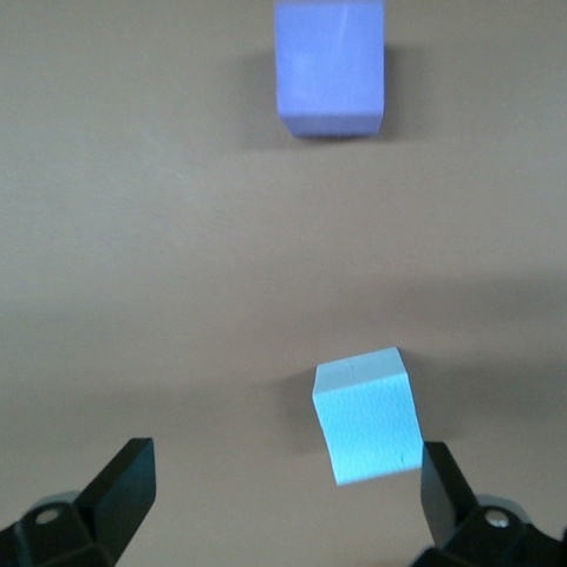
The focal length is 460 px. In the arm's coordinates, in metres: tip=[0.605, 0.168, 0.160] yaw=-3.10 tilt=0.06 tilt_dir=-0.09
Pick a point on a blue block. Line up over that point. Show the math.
Blue block: at (367, 416)
Spot straight below the gripper: (319, 342)
Error right in the picture ≈ 0.032 m
Error up in the picture ≈ -0.032 m
Picture right, in the arm's axes = (cos(yaw), sin(yaw)) = (cos(-3.10), sin(-3.10)) = (-0.999, -0.042)
Picture up, in the arm's axes = (-sin(yaw), cos(yaw)) = (0.042, -0.999)
Move = error right × picture right + error up × picture up = 0.032 × (-0.999, -0.042) + (-0.032) × (0.042, -0.999) = (-0.033, 0.031) m
Target = tip + move = (0.605, 0.168) + (-0.033, 0.031) = (0.572, 0.199) m
Length of the move = √((-0.033)² + 0.031²) = 0.045 m
Lined up already (within 0.02 m)? 0.045 ≥ 0.02, so no
